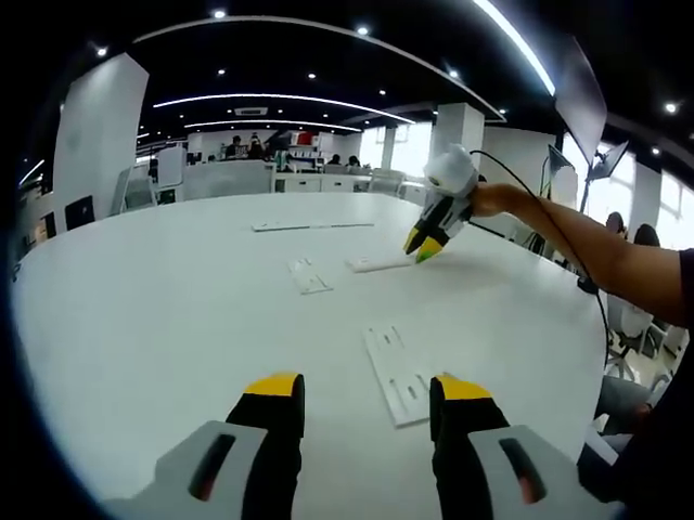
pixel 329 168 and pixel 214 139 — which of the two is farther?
pixel 214 139

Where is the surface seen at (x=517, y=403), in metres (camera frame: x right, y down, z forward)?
(0.130, 0.112, 0.133)

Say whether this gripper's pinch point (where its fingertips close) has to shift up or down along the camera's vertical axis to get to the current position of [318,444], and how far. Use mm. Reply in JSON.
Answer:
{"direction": "down", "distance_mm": 55}

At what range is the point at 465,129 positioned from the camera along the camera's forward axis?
136.52 inches

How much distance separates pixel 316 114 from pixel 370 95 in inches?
86.41

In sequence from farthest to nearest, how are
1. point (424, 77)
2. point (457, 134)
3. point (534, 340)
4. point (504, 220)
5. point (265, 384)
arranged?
1. point (504, 220)
2. point (457, 134)
3. point (424, 77)
4. point (534, 340)
5. point (265, 384)

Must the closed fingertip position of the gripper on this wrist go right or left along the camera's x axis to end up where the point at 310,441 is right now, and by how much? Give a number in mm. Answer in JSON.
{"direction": "left", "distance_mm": 29}

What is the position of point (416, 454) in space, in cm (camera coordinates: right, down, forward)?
(3.4, 11.4, 10.4)

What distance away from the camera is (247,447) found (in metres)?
0.05

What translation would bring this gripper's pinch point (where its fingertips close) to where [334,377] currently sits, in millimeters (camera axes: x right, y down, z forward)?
(-18, 32, 34)

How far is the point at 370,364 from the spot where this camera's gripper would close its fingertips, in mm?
58

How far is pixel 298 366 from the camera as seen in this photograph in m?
0.16

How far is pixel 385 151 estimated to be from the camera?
6004mm

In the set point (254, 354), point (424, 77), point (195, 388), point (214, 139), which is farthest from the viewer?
point (214, 139)

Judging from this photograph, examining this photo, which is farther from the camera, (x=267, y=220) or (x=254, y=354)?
(x=267, y=220)

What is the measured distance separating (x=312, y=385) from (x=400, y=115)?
6608 millimetres

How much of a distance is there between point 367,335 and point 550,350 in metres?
0.22

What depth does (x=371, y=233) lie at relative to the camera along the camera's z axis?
1.700 ft

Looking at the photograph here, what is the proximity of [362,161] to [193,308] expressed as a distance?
21.800 ft

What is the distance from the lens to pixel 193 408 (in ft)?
0.34

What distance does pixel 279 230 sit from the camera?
1.553ft

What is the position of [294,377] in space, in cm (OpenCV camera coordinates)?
(-3.2, 5.2, 9.6)

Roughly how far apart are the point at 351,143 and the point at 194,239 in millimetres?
6571

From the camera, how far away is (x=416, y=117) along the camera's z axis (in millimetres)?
5067

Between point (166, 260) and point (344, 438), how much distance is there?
0.38 m

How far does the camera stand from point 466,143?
11.783 feet

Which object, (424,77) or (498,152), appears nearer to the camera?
(424,77)
